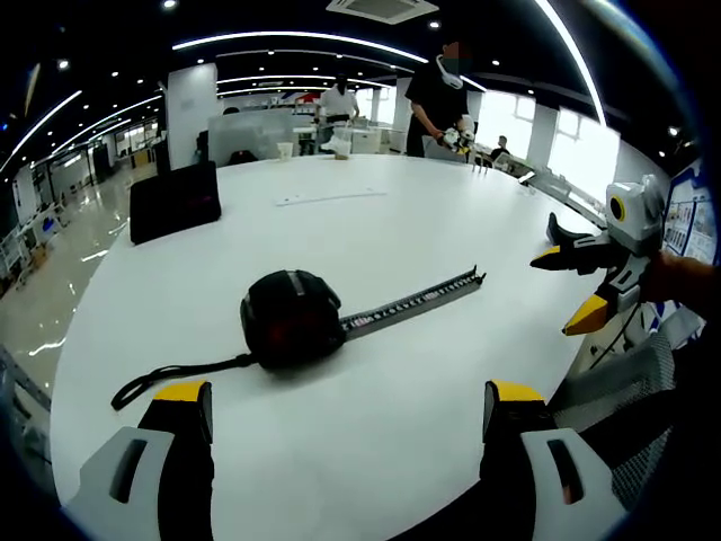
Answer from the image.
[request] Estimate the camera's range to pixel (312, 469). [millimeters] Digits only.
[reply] 142
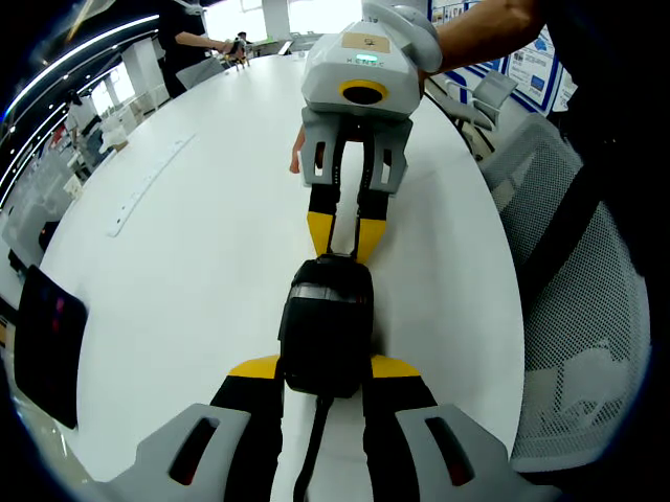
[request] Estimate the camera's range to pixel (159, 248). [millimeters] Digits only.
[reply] 229
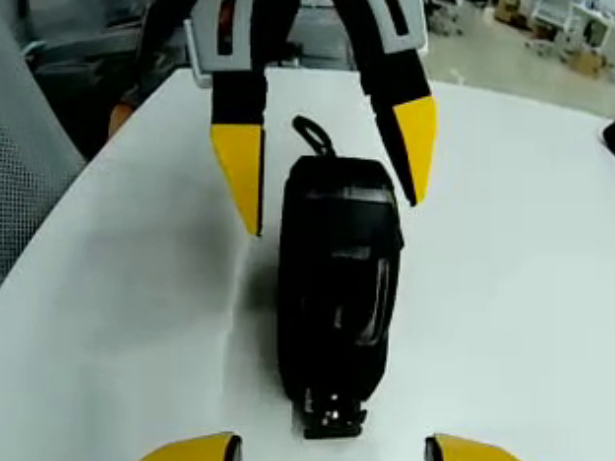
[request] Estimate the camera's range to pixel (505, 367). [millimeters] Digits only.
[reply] 191
